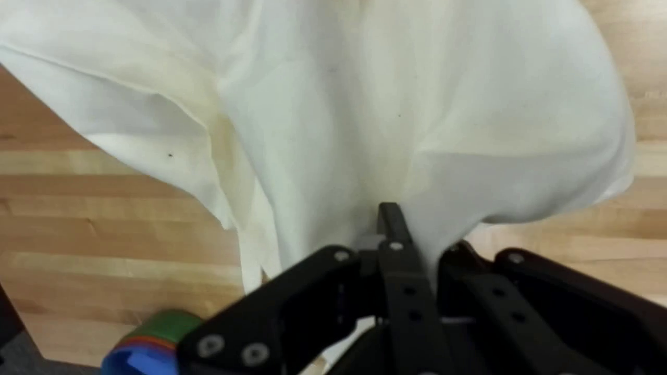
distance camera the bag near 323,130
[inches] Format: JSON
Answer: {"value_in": 7.3}
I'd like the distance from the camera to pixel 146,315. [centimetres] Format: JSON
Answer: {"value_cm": 46.9}
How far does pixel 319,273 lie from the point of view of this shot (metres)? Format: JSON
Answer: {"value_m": 0.109}
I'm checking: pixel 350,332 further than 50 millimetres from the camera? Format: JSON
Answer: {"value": true}
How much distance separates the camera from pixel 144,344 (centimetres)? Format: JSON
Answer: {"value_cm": 38.9}
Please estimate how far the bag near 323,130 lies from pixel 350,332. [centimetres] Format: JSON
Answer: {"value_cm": 9.9}
